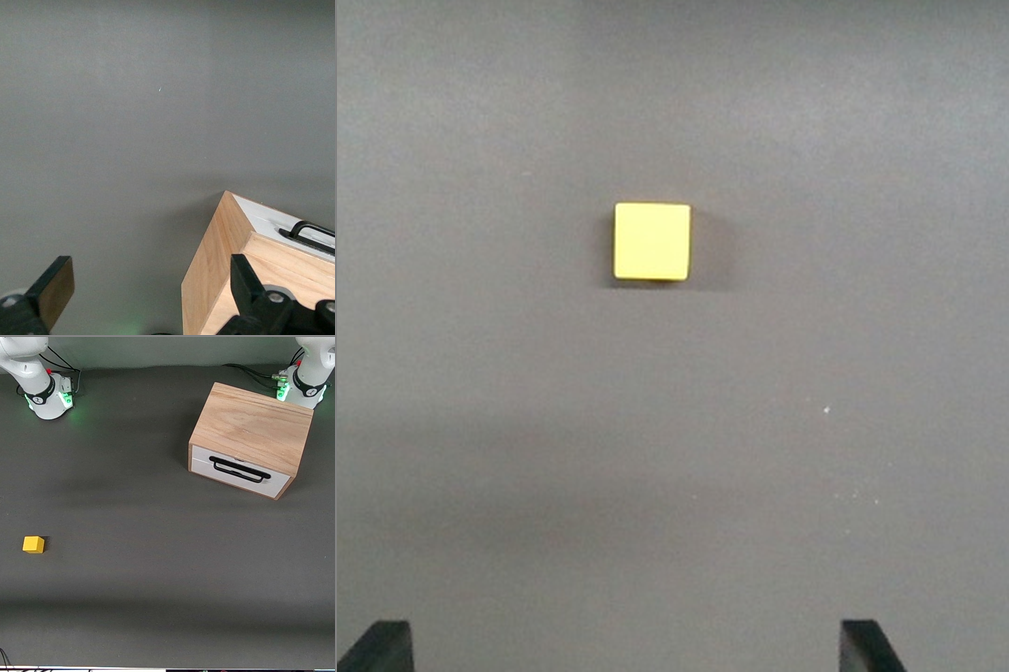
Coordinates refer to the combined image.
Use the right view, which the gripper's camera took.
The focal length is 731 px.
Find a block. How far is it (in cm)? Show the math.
Position in the image: (652, 241)
Endpoints: (612, 242), (693, 242)
Apparent size = 693 - 612 = 81 px
Actual size ≈ 5.6 cm
Distance from the camera = focal length × actual size / apparent size = 731 × 5.6 / 81 = 50.5 cm
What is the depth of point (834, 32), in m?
0.500
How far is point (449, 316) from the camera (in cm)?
55.5
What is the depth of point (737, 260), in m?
0.536
